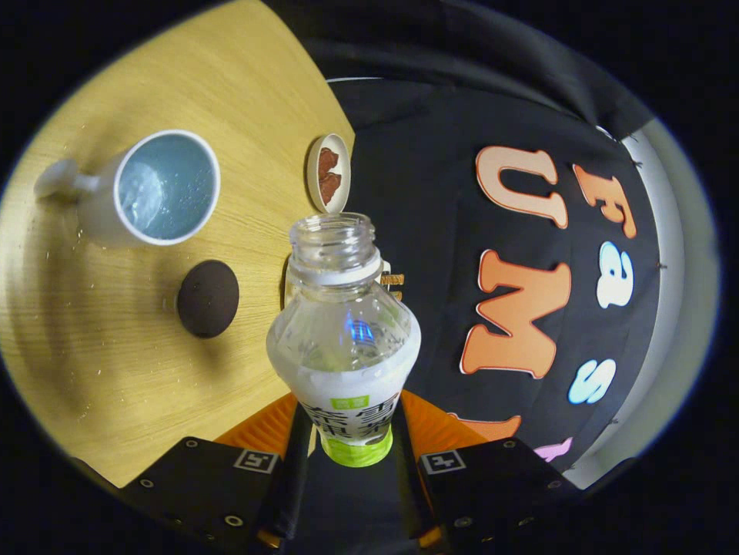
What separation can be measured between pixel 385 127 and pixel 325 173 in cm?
38.2

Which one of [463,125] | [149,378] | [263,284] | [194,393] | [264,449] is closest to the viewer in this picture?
[264,449]

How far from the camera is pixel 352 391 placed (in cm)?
7.7

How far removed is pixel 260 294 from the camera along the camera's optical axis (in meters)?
0.37

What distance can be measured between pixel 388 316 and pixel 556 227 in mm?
716

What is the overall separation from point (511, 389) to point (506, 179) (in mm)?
659

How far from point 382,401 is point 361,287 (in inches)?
2.13

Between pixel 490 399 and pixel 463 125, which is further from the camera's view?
pixel 463 125

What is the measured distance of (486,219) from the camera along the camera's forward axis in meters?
0.59

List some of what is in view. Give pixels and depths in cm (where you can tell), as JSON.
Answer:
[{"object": "small white dish", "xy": [329, 173], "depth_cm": 50.8}, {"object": "wooden table", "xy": [109, 369]}, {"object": "white mug", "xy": [150, 193], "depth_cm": 14.0}, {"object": "dark round coaster", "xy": [206, 297], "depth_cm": 25.5}, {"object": "clear plastic bottle", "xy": [344, 338]}]

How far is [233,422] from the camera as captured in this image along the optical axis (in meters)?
0.30

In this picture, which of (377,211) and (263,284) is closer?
(263,284)

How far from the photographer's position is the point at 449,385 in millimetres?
567

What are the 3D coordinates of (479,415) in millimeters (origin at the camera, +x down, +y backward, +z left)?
(422, -543, -307)

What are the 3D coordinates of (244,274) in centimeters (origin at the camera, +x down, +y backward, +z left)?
(-0.7, -33.2, 17.9)

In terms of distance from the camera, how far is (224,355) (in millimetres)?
296

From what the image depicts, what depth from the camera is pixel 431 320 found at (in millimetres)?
593

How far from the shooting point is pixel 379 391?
0.08 metres
